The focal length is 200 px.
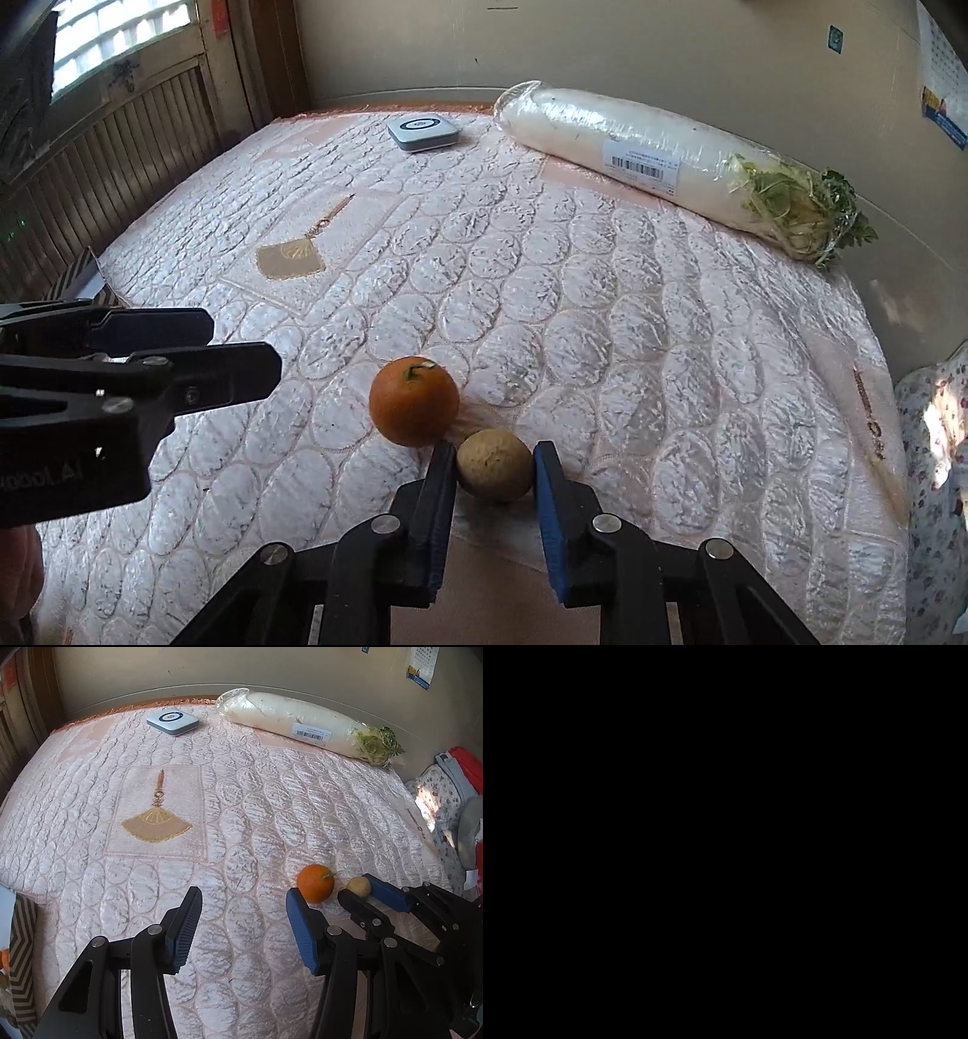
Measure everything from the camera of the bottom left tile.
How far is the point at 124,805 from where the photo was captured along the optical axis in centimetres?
19.5

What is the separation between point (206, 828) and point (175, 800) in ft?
0.172

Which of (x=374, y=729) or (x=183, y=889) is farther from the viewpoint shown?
(x=374, y=729)

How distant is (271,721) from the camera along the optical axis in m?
0.265

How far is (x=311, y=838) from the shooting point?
197 millimetres

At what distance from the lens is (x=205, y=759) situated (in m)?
0.246

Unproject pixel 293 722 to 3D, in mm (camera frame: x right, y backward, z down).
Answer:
(78, -255, -182)

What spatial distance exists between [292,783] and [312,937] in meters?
0.203

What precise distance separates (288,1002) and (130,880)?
0.548ft

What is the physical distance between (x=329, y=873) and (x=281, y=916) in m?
0.052

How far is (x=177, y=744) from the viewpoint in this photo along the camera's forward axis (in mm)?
259

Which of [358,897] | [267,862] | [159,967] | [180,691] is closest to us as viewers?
[159,967]

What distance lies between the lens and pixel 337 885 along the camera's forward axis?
0.174 meters

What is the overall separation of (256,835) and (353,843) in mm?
113

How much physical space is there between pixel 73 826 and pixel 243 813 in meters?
0.203

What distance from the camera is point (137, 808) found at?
0.640ft

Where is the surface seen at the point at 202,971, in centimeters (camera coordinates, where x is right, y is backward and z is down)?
(-3.0, -12.6, 9.7)

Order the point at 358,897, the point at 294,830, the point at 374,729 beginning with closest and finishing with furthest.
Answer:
the point at 358,897, the point at 294,830, the point at 374,729

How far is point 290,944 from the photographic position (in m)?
0.143

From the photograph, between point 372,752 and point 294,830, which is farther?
point 372,752

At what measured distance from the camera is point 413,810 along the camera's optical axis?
24.9 centimetres

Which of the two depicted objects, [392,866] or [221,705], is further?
[221,705]

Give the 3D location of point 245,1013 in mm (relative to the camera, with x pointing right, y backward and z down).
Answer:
(3, -111, 129)
